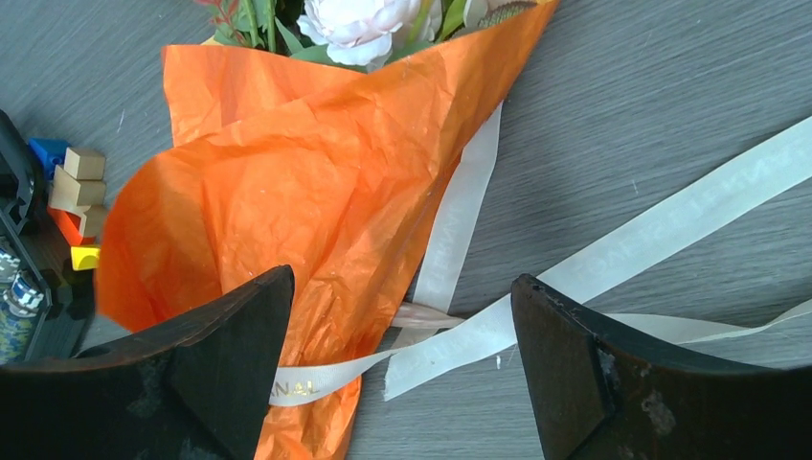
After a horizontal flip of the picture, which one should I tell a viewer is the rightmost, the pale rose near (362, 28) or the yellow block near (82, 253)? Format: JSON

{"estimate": "the yellow block"}

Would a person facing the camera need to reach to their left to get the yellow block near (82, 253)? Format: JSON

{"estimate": "no"}

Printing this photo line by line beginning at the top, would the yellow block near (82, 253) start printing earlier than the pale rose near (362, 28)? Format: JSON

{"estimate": "no"}

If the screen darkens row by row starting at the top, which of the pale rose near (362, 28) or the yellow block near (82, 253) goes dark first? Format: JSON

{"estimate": "the pale rose"}

